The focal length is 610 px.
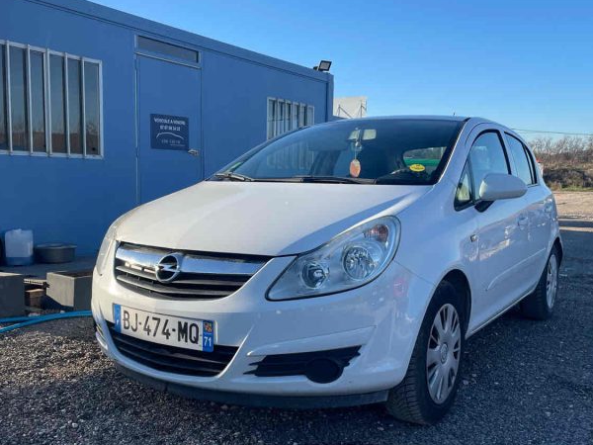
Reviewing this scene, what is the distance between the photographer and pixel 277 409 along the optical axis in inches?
130

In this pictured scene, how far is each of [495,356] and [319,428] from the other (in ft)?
6.16

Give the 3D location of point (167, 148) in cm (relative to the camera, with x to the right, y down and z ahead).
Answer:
(-184, -105, 873)

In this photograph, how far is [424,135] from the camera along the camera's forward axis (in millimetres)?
4035

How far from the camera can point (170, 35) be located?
856 centimetres

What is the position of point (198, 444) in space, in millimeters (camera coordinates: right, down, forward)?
(-474, 1069, 2912)

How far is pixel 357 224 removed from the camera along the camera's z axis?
286 centimetres

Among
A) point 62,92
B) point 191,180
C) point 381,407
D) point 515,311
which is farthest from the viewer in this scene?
point 191,180

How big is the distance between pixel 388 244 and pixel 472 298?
0.98 meters

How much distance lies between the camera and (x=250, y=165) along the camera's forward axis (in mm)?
4395

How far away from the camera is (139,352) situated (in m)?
3.03

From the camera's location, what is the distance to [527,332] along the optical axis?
5145 mm

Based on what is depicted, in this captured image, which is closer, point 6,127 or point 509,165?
point 509,165

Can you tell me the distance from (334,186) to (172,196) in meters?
1.09

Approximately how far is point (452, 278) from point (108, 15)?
6156mm

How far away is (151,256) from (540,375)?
2.70 m

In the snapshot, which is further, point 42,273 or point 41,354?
point 42,273

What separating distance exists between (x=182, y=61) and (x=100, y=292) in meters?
6.18

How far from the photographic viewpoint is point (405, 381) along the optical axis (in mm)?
2932

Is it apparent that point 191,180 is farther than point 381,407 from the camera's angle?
Yes

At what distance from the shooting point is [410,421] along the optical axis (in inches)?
121

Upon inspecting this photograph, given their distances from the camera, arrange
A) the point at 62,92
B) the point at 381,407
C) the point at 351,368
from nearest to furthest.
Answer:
the point at 351,368 → the point at 381,407 → the point at 62,92

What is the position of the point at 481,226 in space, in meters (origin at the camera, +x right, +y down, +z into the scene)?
(1.10, 0.03, 3.67)
